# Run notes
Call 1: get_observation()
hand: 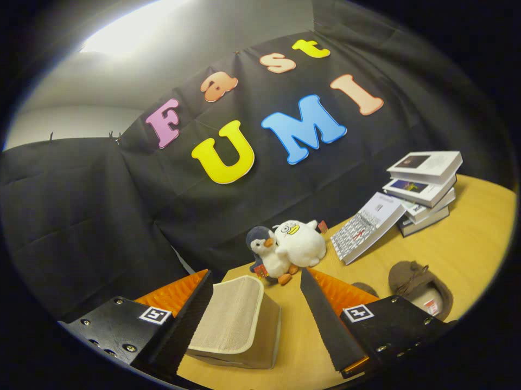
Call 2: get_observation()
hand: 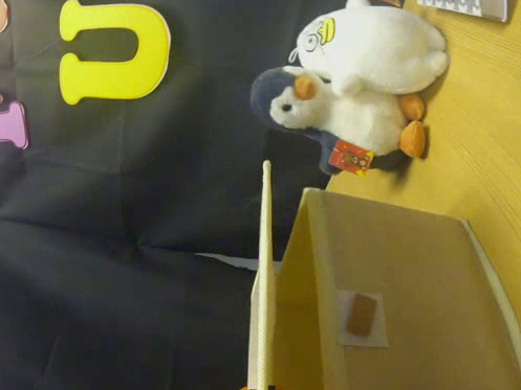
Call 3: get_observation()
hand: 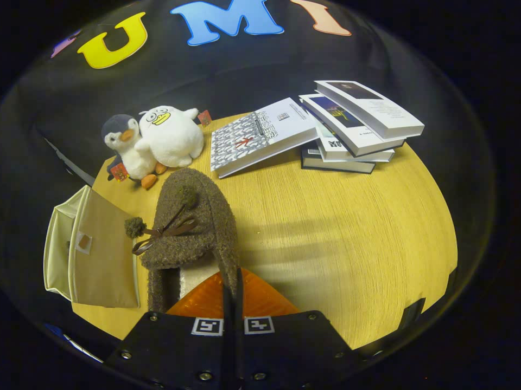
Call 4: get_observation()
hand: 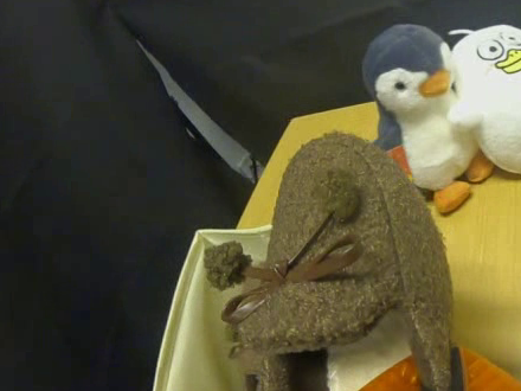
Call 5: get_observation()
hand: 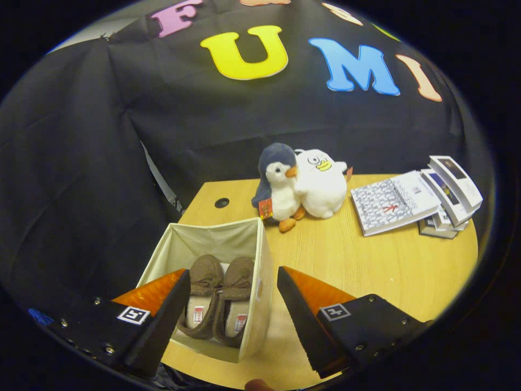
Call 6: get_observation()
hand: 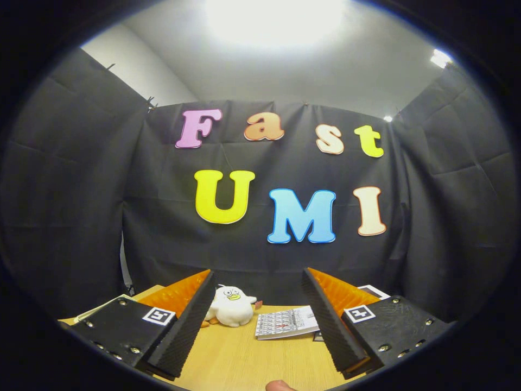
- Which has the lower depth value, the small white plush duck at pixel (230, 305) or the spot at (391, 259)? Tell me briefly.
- The small white plush duck at pixel (230, 305) is nearer.
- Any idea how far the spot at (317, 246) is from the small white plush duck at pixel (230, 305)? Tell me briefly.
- Best guess: 21.1 inches.
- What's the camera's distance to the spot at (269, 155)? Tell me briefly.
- It's roughly 37.9 inches from the lens.
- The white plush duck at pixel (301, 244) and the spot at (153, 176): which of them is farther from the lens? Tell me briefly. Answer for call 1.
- Probably the spot at (153, 176).
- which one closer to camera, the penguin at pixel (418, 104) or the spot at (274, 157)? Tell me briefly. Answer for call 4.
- Should be the penguin at pixel (418, 104).
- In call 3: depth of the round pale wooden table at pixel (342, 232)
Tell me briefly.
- Looks like 11.5 inches.
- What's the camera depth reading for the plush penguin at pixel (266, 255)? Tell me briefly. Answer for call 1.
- It's roughly 21.7 inches from the lens.
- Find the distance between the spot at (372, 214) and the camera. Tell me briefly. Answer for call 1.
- Maybe 18.7 inches.
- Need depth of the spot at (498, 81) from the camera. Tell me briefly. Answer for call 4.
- 12.8 inches.
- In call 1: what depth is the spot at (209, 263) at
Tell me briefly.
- Somewhere near 39.5 inches.
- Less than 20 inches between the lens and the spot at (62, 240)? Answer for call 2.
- no
